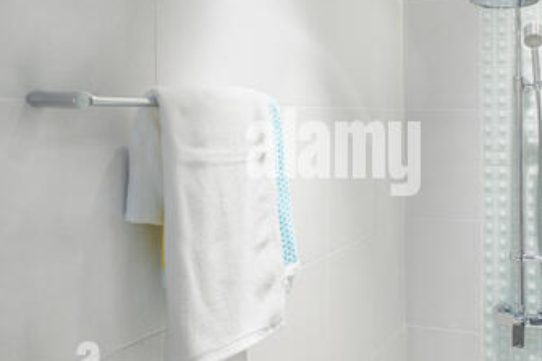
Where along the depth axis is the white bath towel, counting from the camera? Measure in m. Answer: Approx. 2.02 metres
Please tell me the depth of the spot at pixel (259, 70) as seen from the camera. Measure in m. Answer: Approx. 2.37 metres
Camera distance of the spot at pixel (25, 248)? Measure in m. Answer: Approx. 1.83 metres
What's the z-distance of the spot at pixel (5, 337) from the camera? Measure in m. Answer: Approx. 1.81 metres
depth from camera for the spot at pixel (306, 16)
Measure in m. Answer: Approx. 2.58 metres
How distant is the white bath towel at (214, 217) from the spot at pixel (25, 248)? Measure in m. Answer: Approx. 0.38 metres
